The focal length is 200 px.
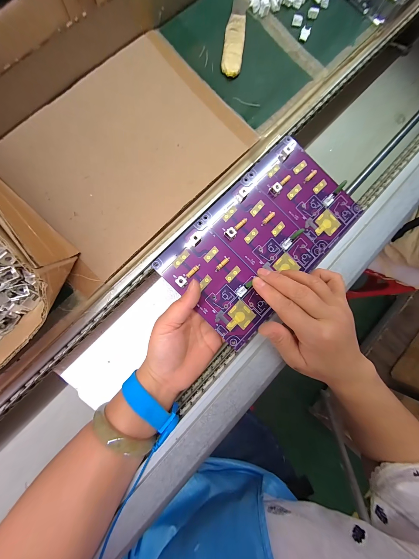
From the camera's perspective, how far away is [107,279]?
0.706 feet

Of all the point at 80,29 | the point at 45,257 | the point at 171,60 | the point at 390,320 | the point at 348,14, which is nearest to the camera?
the point at 45,257

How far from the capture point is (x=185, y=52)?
10.01 inches

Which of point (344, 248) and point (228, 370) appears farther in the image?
point (344, 248)

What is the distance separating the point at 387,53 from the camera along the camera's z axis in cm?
43.2

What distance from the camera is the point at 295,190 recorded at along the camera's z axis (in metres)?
0.266

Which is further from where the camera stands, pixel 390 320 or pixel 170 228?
pixel 390 320

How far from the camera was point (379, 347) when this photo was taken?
934 millimetres

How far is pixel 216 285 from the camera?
0.800ft

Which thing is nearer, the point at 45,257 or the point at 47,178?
the point at 45,257

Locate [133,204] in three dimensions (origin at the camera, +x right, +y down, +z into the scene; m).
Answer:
(-0.086, -0.085, 0.228)

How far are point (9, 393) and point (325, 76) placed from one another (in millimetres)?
536

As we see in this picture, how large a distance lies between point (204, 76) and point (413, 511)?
52.2cm

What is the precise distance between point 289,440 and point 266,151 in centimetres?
142.4

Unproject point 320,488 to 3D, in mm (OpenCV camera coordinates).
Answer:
(553, 1041, 1009)

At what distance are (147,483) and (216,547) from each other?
0.096 m

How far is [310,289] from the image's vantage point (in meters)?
0.200

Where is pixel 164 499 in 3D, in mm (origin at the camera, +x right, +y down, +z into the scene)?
(-47, 228, 210)

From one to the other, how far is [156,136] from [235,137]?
3.69 inches

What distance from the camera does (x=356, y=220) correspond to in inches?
10.52

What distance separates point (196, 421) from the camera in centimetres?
21.8

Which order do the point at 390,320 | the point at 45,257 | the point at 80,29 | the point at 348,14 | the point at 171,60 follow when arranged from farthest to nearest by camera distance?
the point at 390,320 → the point at 348,14 → the point at 171,60 → the point at 80,29 → the point at 45,257

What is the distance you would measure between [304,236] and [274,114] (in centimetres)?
15.9
